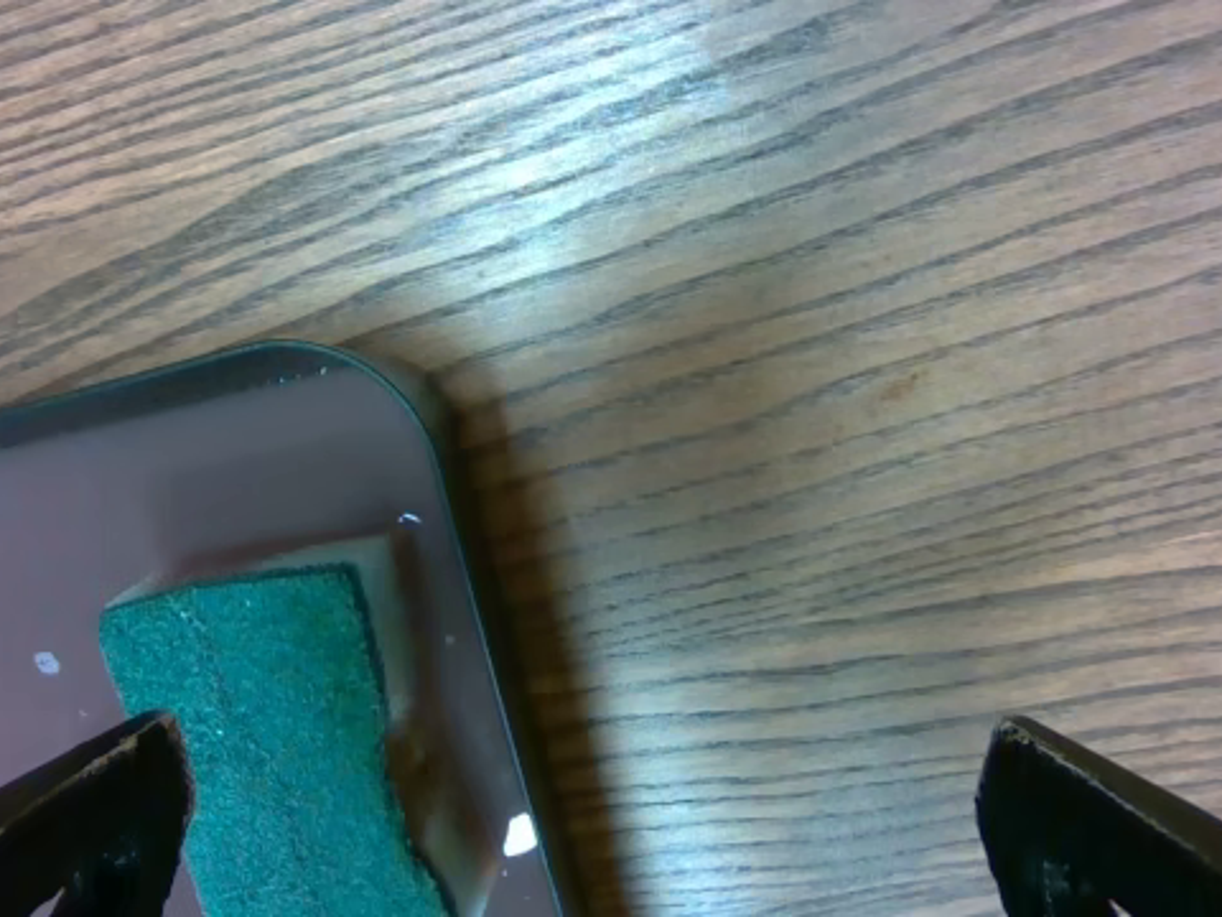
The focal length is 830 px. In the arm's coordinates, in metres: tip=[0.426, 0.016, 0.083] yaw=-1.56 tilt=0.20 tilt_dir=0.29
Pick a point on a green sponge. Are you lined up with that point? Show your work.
Green sponge: pixel (240, 653)
Spot straight below the gripper: (605, 519)
Error right in the image ≈ -0.069 m
Error up in the image ≈ -0.019 m
Image right, in the arm's axes = (cos(yaw), sin(yaw)) = (cos(-1.56), sin(-1.56)) = (0.011, -1.000)
Image up, in the arm's axes = (-sin(yaw), cos(yaw)) = (1.000, 0.011)
Move = error right * image right + error up * image up = -0.069 * (0.011, -1.000) + (-0.019) * (1.000, 0.011) = (-0.020, 0.069) m
Goal = tip + move = (0.426, 0.016) + (-0.020, 0.069) = (0.406, 0.085) m
Distance to move = sqrt((-0.020)^2 + 0.069^2) = 0.072 m
Lined up (within 0.02 m)? 0.072 >= 0.02, so no
